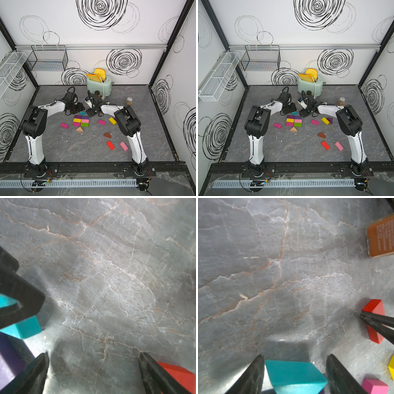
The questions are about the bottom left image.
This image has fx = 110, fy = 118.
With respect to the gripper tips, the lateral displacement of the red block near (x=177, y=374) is 2.6 in to the right.
